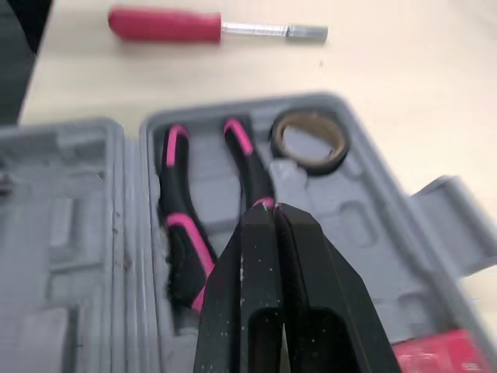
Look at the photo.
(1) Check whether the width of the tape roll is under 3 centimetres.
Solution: no
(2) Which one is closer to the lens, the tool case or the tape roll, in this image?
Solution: tool case
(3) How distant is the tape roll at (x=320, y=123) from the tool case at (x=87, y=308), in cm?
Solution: 14.7
